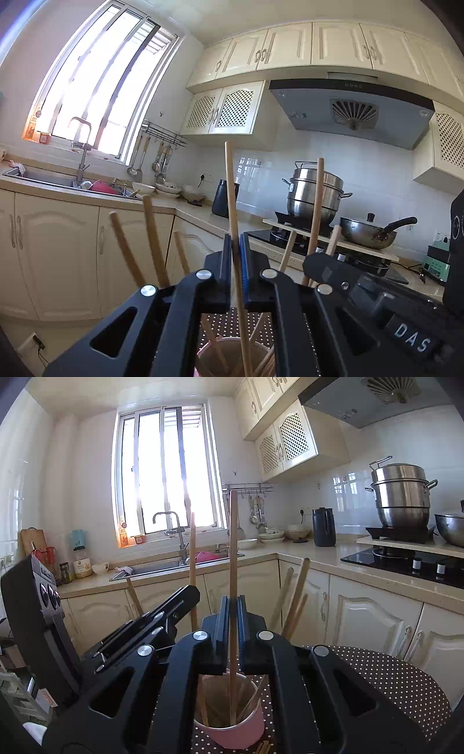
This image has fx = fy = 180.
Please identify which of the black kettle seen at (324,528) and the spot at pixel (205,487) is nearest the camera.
the black kettle seen at (324,528)

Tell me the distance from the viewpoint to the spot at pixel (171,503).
~1.41 m

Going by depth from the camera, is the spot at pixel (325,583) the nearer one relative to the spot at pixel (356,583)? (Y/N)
N

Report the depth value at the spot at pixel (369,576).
~0.43 m

